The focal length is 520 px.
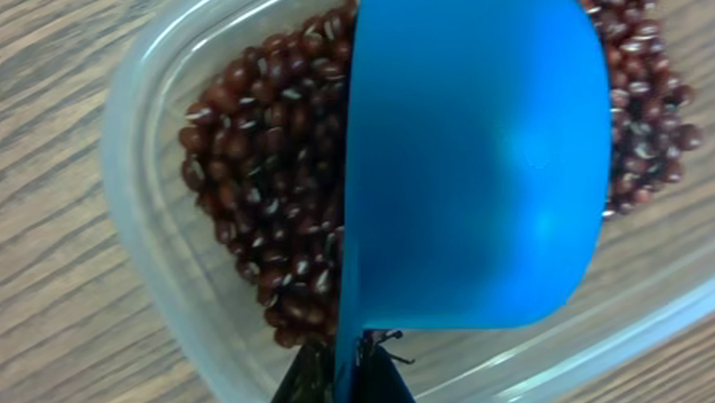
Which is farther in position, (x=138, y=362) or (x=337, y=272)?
(x=138, y=362)

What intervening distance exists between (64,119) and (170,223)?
0.157ft

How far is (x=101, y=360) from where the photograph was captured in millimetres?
185

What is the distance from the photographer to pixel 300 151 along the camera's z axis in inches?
5.37

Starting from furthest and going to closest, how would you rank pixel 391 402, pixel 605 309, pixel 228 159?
pixel 605 309 → pixel 228 159 → pixel 391 402

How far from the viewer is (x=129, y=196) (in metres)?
0.175

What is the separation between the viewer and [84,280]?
0.587 feet

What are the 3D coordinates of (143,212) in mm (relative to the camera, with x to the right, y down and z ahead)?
(-73, 4, 176)

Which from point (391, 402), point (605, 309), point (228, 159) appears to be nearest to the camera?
point (391, 402)

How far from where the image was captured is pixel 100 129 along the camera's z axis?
0.170 meters

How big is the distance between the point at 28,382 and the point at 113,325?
0.037 metres

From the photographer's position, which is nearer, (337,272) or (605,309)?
(337,272)

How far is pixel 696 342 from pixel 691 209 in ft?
0.180

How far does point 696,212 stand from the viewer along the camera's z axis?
19.7cm

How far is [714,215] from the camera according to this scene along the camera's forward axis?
19.8 cm

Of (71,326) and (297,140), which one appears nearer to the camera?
(297,140)

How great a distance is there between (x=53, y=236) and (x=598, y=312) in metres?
0.199

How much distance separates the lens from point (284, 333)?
0.476ft

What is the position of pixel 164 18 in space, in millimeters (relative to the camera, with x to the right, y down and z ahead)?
(-62, -59, 165)

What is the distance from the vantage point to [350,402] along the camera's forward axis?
77 mm

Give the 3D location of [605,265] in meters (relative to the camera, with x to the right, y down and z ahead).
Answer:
(0.094, 0.024, 0.197)

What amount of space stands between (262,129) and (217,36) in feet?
0.174

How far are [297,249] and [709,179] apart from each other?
0.160 m
